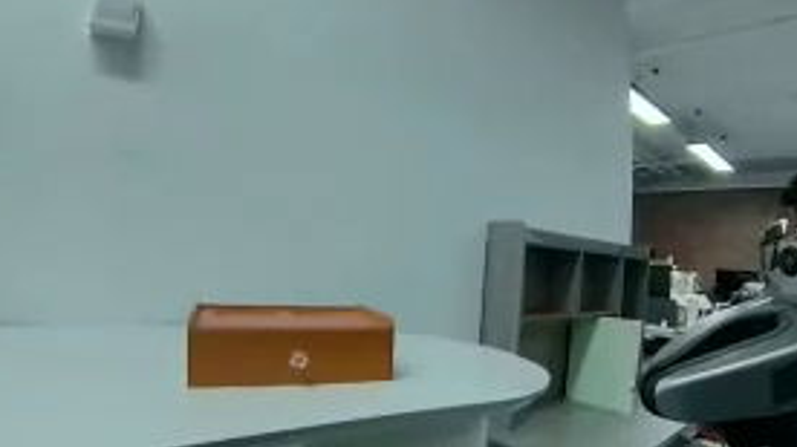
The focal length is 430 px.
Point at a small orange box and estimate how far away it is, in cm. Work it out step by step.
Pixel: (238, 341)
Edge pixels: (189, 347), (391, 347)
Size in pixels = 391 - 189 = 202 px
True size ≈ 23.4 cm
Distance from the camera = focal length · true size / size in pixels = 430 · 23.4 / 202 = 49.8 cm
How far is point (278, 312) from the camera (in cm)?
56.5
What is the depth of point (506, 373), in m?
0.597
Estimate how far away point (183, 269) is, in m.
0.789
